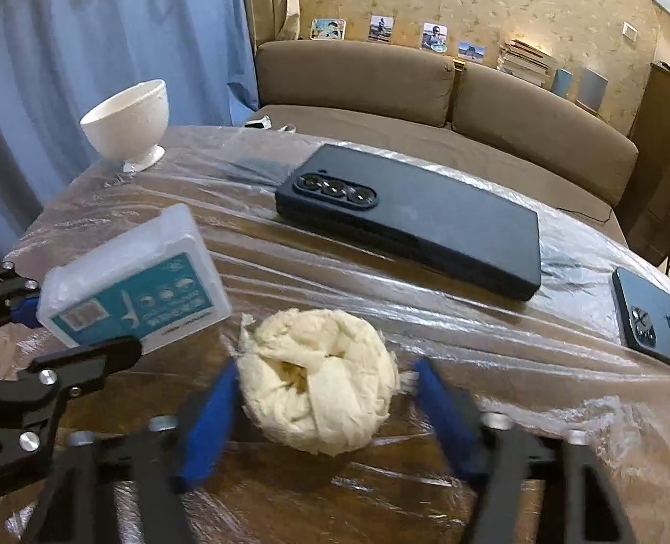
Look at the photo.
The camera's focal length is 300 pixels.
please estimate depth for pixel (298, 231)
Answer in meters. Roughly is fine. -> Roughly 0.16 meters.
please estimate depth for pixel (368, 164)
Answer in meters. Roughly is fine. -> Roughly 0.18 meters.
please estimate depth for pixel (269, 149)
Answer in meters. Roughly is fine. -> Roughly 0.22 meters.
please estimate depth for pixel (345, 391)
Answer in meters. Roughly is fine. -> Roughly 0.09 meters.
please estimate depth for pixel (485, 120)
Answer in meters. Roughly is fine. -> Roughly 1.05 meters.
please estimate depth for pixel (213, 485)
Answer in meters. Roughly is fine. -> Roughly 0.09 meters.
